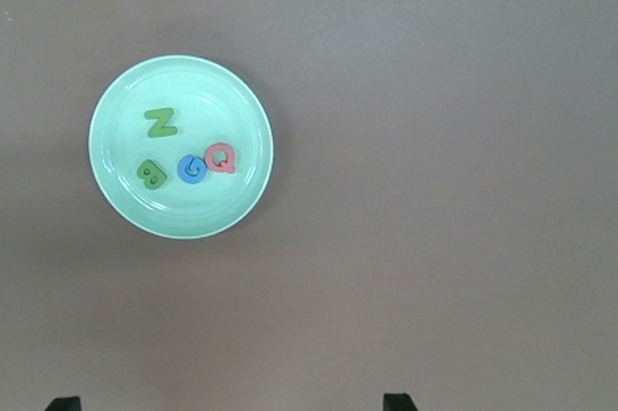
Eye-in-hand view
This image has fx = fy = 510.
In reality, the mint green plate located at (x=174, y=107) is 19.8 centimetres wide.
